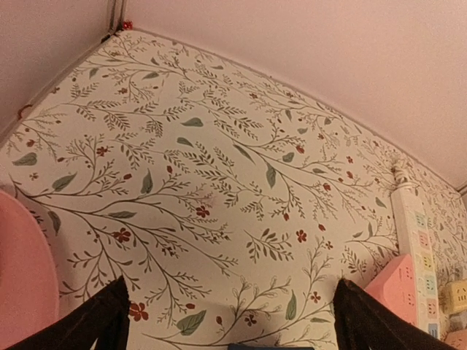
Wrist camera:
pre-approach end effector alignment for the pink triangular socket block @ (392, 287): right: 0.20 m and down: 0.15 m
fingertip approach offset of the pink triangular socket block @ (392, 287): 0.10 m
